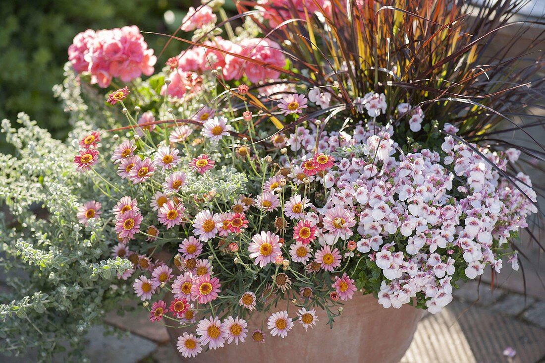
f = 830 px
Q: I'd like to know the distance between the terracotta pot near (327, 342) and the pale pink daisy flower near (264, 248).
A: Around 188 mm.
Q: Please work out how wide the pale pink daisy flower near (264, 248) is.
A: Around 40 mm.
